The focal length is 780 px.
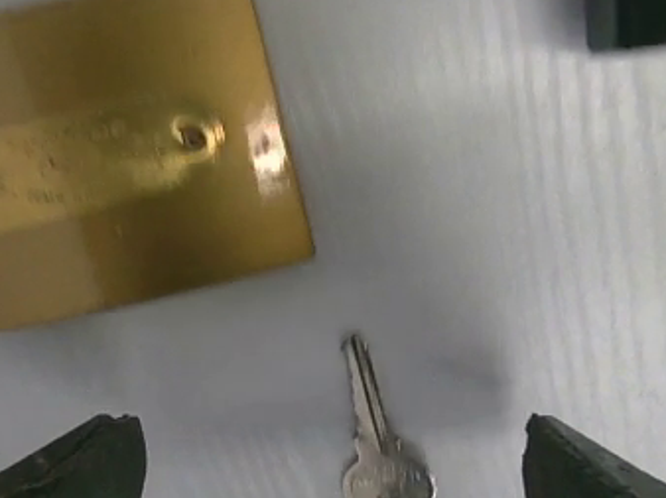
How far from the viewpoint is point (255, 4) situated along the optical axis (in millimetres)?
128

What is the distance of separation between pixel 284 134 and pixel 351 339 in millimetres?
44

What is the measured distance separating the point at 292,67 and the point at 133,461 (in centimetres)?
8.0

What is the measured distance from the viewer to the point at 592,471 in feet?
0.360

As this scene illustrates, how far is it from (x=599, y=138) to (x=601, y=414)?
5.7 cm

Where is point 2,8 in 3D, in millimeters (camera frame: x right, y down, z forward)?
(-56, -41, 136)

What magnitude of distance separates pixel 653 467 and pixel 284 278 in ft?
0.293

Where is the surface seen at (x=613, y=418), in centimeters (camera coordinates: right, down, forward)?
(5.9, 3.5, 15.9)

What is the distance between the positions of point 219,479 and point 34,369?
4.5 cm

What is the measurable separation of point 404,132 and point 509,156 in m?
0.020

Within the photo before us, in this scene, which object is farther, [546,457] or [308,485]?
[308,485]

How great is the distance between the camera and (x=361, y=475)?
6.32 inches

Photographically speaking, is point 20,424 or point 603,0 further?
point 20,424

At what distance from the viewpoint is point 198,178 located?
12.9 centimetres

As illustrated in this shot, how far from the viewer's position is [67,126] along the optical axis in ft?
0.410

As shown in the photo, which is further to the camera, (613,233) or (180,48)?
(613,233)

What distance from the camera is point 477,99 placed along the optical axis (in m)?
0.141

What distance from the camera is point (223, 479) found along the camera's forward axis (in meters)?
0.161

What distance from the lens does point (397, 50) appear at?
139 mm

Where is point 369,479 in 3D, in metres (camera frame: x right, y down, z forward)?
(0.008, 0.049, 0.161)

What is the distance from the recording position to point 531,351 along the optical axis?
154mm
